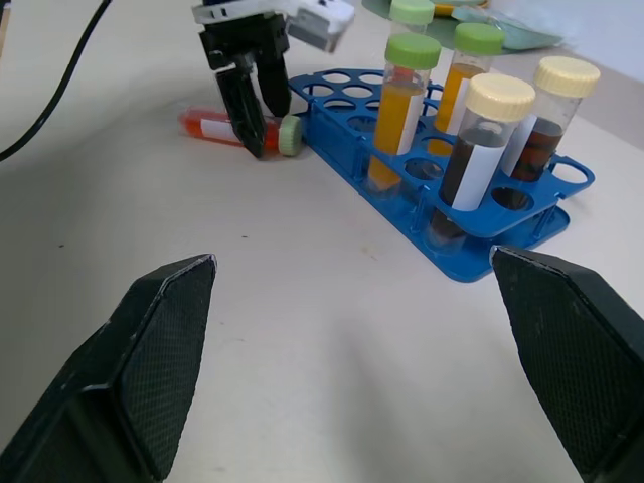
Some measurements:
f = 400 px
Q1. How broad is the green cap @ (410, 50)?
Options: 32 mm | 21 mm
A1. 32 mm

